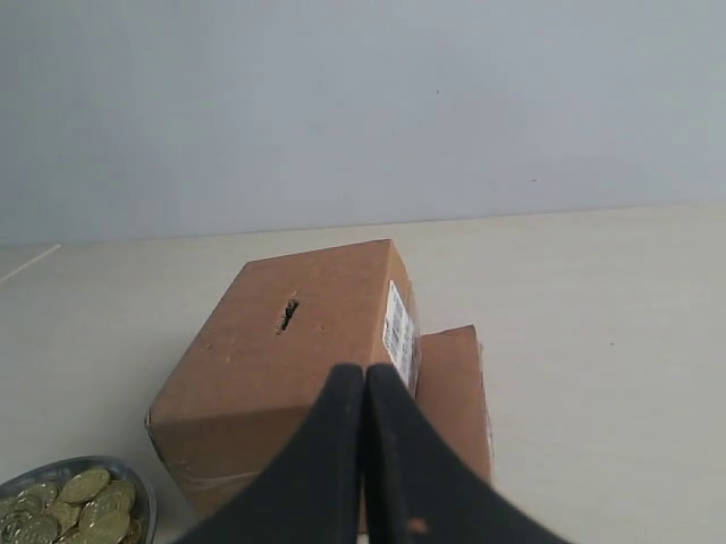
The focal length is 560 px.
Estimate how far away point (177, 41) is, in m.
0.72
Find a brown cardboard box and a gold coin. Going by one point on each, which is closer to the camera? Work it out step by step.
Brown cardboard box: at (298, 314), depth ≈ 38.1 cm
Gold coin: at (86, 484), depth ≈ 42.0 cm
Comparison: 38.1 < 42.0
Closer to the camera: brown cardboard box
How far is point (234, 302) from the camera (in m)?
0.42
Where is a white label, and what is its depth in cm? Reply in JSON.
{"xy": [399, 323], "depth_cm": 39.4}
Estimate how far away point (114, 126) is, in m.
0.83
